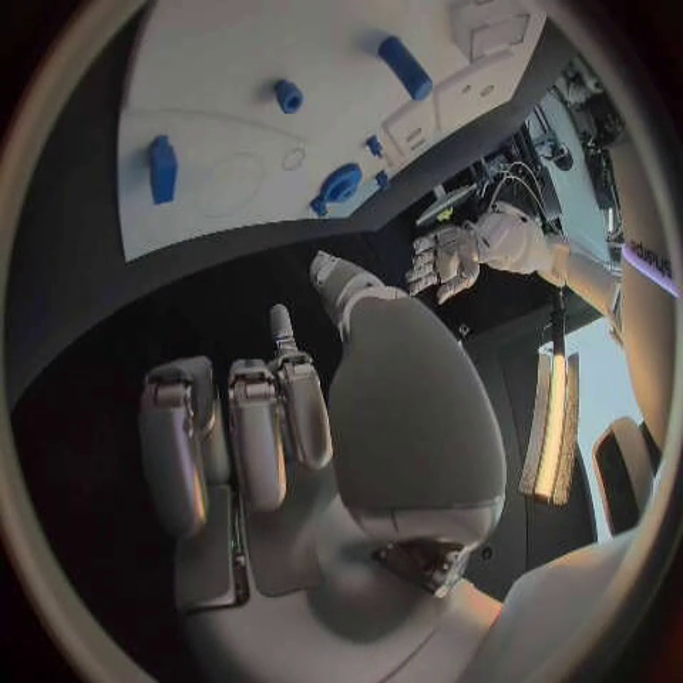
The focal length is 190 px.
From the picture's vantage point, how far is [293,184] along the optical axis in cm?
18.4

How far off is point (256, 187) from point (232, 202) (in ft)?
0.086

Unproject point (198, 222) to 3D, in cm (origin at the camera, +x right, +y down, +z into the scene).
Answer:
(-12.7, -8.7, 13.6)

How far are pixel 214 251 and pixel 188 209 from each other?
10.0 cm

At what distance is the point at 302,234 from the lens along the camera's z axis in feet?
1.178

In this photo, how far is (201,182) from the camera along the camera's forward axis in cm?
10.3

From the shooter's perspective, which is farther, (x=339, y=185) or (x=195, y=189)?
(x=339, y=185)

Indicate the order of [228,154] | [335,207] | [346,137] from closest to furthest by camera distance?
[228,154], [346,137], [335,207]

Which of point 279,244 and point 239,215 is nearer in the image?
point 239,215

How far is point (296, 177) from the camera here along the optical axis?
0.176 meters

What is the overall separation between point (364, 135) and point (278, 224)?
0.163m

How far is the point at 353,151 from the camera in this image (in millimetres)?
183

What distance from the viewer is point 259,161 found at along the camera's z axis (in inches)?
4.92

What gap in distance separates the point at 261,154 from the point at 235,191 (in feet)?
0.124

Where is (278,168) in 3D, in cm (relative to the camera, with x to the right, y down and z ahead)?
(-5.5, -12.9, 14.7)

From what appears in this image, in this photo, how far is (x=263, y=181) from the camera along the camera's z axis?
5.94 inches

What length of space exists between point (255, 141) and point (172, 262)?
0.141m

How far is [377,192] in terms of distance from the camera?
1.174 feet

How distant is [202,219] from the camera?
137mm

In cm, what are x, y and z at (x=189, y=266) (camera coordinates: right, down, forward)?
(-18.3, -7.4, 19.0)

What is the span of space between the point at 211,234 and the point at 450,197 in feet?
5.670

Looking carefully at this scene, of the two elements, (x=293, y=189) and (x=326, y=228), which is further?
(x=326, y=228)

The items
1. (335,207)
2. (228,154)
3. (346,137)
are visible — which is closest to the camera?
(228,154)
